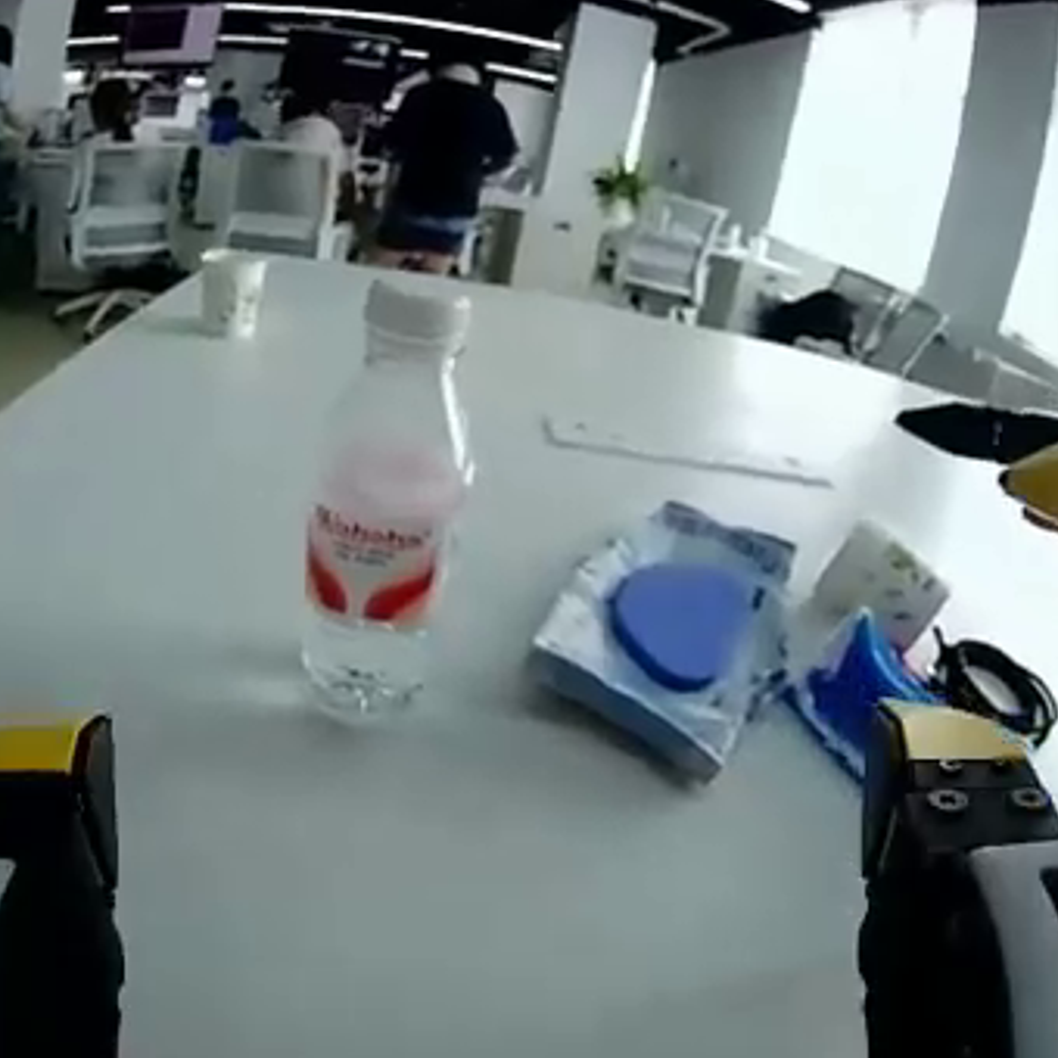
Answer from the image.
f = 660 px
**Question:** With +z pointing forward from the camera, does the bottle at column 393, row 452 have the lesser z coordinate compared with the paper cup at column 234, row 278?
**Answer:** yes

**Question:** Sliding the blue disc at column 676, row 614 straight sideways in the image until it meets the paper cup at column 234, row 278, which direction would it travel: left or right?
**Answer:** left

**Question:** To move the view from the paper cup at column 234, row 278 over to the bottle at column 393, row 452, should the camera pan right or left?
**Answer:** right

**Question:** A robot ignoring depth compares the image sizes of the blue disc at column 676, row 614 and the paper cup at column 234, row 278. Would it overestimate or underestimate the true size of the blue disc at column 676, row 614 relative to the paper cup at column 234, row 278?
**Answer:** overestimate

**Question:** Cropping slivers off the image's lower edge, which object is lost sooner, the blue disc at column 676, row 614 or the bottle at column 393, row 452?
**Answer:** the blue disc

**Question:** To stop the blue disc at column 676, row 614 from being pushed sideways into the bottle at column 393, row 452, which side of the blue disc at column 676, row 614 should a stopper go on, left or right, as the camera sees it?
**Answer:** left

